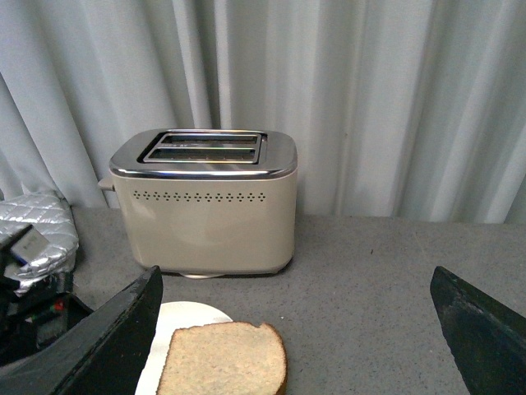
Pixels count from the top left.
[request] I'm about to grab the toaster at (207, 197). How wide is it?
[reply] Side to side, the width of the toaster at (207, 197) is about 23.4 centimetres.
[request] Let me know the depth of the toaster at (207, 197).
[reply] The depth of the toaster at (207, 197) is 41.2 centimetres.
